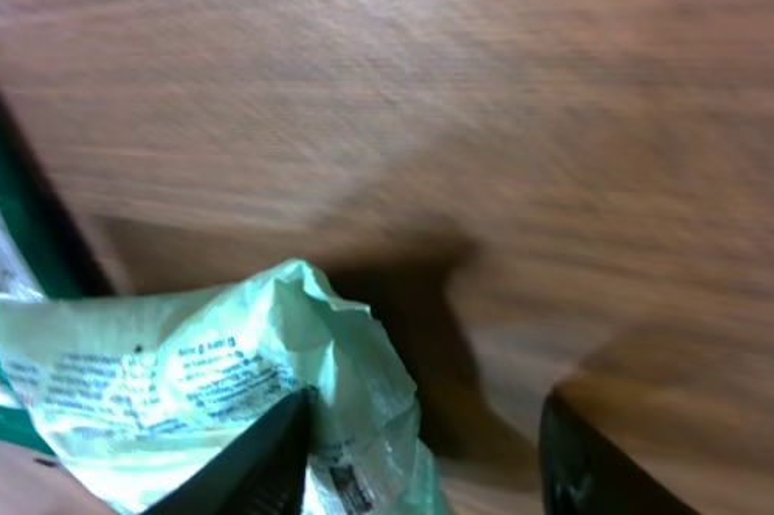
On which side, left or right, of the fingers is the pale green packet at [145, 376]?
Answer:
Looks like left.
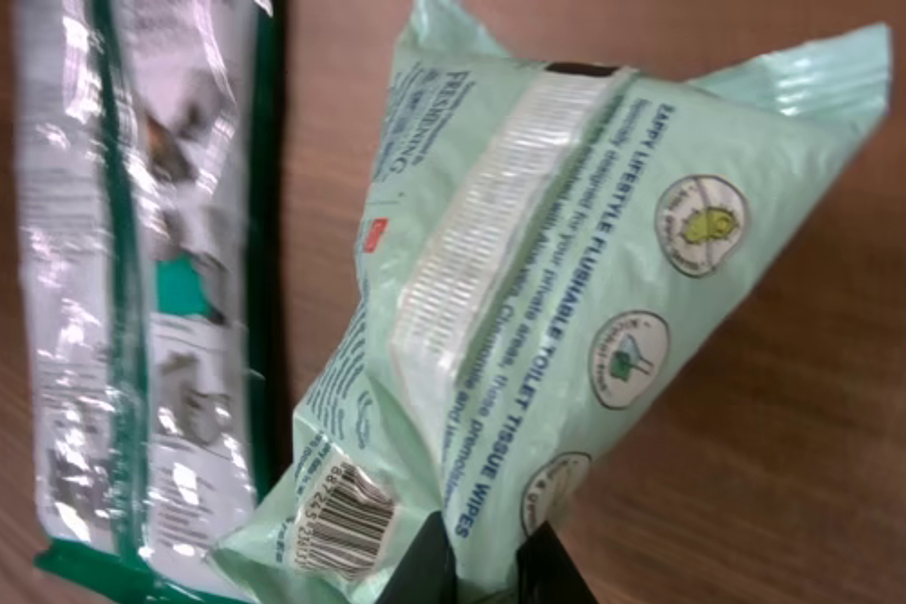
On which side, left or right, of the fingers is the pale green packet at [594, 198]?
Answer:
Looks like right.
